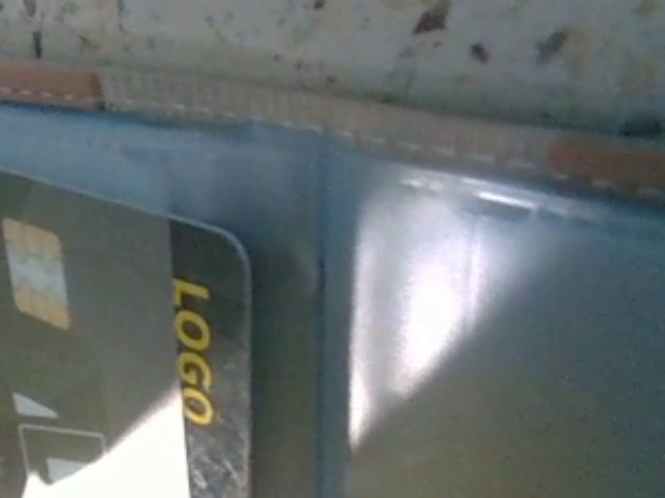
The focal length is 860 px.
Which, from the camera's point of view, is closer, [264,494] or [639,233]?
[639,233]

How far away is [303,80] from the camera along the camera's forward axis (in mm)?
75

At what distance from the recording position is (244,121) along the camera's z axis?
7.5 centimetres

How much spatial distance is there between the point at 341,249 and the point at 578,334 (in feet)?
0.064

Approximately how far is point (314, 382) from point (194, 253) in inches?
0.62

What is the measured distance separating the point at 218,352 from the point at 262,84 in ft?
0.080

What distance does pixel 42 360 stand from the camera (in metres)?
0.092

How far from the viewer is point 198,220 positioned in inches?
3.00

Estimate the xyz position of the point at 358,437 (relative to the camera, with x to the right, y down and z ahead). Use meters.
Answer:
(0.002, 0.017, 0.076)

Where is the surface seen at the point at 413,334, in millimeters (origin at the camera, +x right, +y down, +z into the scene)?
(6, 7, 70)

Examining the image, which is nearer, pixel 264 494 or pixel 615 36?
pixel 615 36

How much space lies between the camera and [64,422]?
9.4 cm

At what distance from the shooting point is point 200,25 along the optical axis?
0.078 metres

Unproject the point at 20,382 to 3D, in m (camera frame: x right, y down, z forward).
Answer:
(-0.036, 0.016, 0.096)

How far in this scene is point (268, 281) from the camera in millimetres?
75

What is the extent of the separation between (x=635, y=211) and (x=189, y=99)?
3.9 cm

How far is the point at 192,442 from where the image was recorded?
84 mm

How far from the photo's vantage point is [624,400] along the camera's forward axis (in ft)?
0.207

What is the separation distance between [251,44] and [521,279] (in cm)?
3.1

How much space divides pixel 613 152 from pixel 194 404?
0.044 m

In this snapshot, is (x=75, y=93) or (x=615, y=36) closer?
(x=615, y=36)
